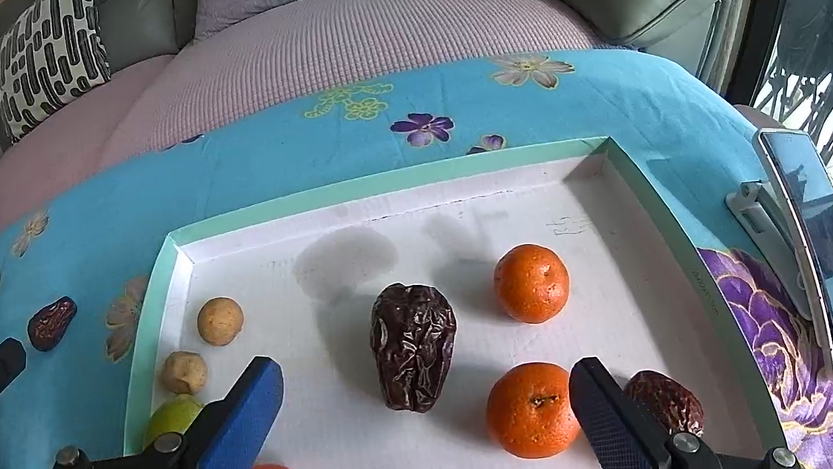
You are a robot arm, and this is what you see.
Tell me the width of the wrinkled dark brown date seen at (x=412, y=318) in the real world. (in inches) Roughly 1.3 inches.
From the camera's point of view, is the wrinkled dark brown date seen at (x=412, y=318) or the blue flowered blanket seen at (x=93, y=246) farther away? The blue flowered blanket.
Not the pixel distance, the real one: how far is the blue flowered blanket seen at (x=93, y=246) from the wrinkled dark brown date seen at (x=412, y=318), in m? Roughly 0.318 metres.
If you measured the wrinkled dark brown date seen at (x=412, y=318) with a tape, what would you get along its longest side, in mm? Roughly 52 millimetres.
